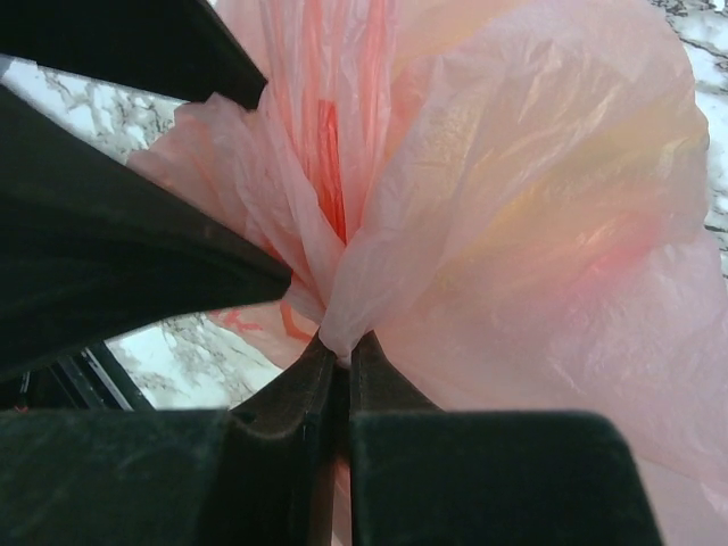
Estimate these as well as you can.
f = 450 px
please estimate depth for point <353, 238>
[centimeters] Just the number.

11.7

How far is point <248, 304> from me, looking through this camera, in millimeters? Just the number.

111

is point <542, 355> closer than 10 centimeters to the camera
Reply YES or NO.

NO

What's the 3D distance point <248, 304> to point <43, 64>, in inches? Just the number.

3.4

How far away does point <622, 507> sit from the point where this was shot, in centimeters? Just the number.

2.9

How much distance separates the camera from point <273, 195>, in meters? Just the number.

0.122

